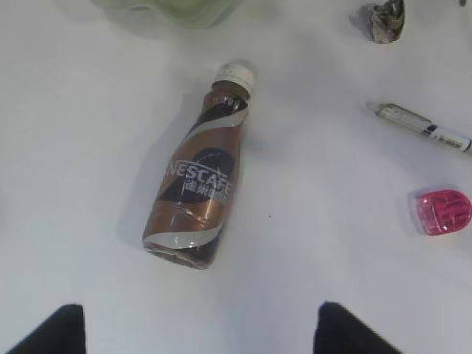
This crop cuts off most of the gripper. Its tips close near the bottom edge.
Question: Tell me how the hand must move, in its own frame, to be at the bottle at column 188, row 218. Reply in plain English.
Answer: Go 0.3 inches left, 2.1 inches down and 8.4 inches forward.

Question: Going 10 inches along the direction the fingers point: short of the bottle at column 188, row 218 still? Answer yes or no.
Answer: no

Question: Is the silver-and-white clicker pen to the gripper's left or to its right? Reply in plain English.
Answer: From what I can see, right.

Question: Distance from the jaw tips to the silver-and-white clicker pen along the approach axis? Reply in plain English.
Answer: The silver-and-white clicker pen is 12.7 inches ahead.

